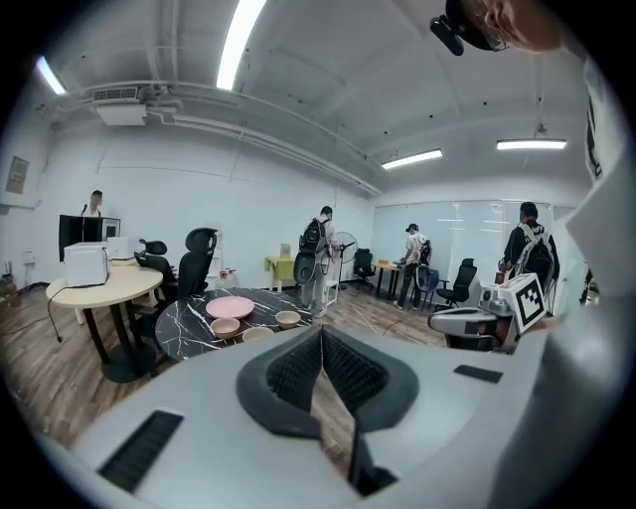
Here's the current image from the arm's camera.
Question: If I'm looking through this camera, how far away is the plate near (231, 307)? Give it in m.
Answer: 0.72 meters

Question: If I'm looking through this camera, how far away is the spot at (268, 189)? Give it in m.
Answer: 2.70 meters

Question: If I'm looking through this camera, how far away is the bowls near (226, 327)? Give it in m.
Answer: 0.53 meters

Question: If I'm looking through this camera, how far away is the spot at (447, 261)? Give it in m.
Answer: 2.74 meters

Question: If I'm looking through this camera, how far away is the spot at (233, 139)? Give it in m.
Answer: 2.16 meters

